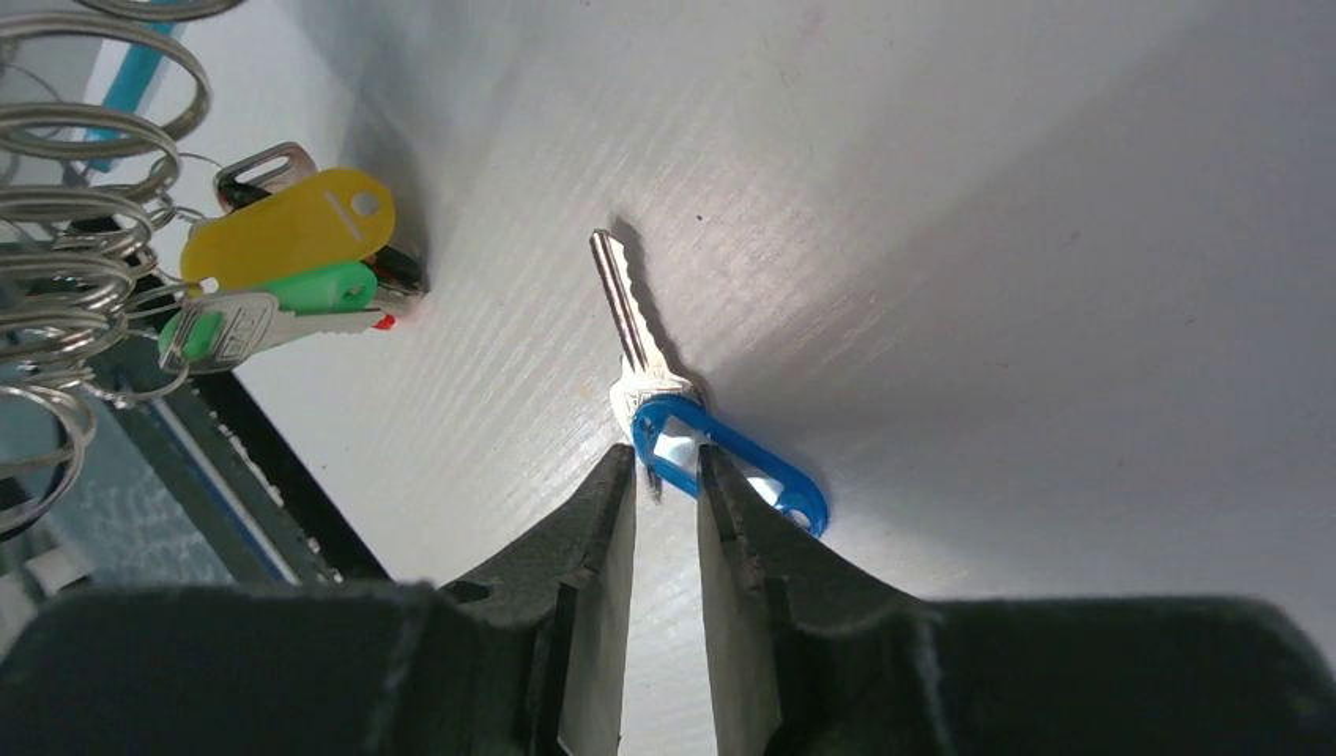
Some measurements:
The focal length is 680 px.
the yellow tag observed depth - 0.159 m
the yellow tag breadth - 0.020 m
